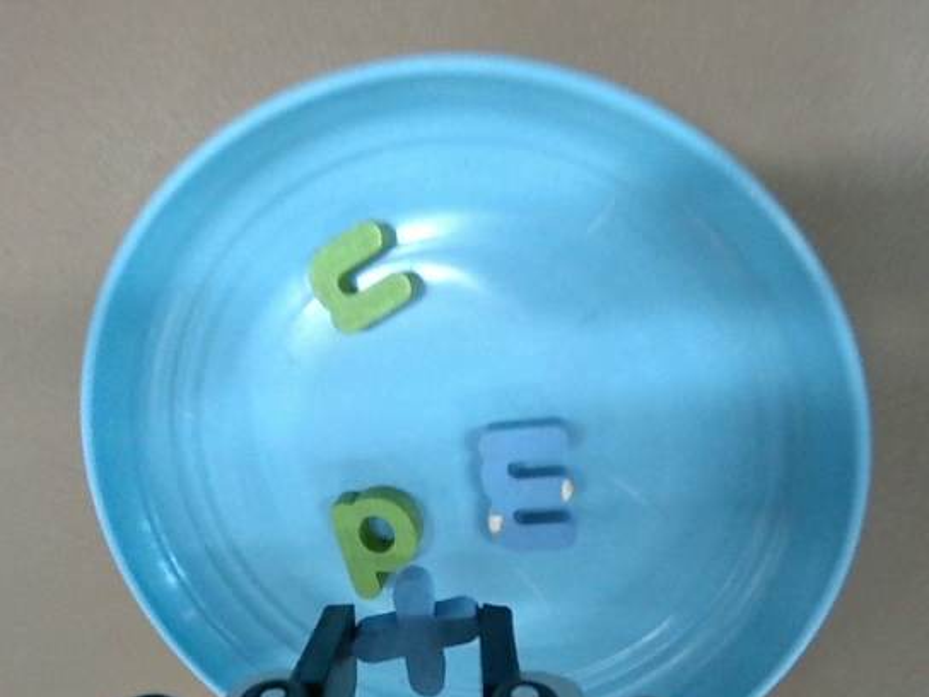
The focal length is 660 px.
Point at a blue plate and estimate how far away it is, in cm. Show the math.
Pixel: (724, 257)
Edges: (85, 358), (867, 412)
Size in pixels = √((867 - 85)² + (412 - 358)²) = 784 px
Physical size ≈ 18.9 cm
Distance from the camera = focal length × physical size / size in pixels = 660 × 18.9 / 784 = 15.9 cm
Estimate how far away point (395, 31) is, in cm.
16.2
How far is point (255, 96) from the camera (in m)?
0.172
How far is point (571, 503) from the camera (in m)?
0.187
